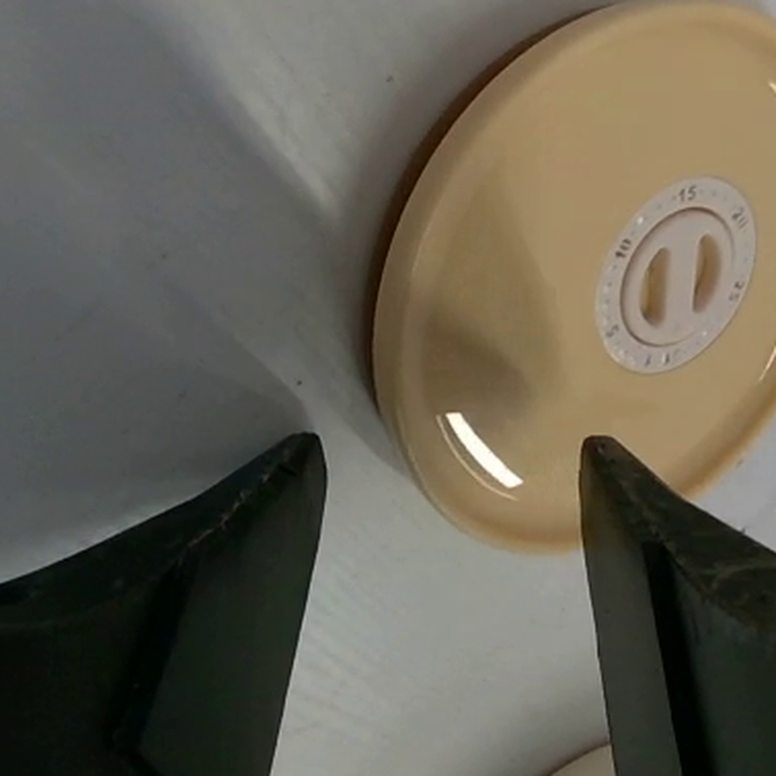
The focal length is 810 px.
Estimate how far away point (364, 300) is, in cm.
14.2
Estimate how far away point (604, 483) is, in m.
0.116
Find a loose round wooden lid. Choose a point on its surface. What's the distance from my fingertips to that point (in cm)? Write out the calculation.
Where the fingertips would meet: at (446, 451), depth ≈ 14.9 cm
Loose round wooden lid: at (625, 292), depth ≈ 16.3 cm
Forward = object depth - fingertip depth = 16.3 - 14.9 = 1.4 cm
Right of the fingertips ≈ 3.5 cm
Down from the fingertips ≈ -3.1 cm
Total distance = √(forward² + right² + down²) = √(1.4² + 3.5² + (-3.1)²) = 4.9 cm
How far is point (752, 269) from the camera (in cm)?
17.9
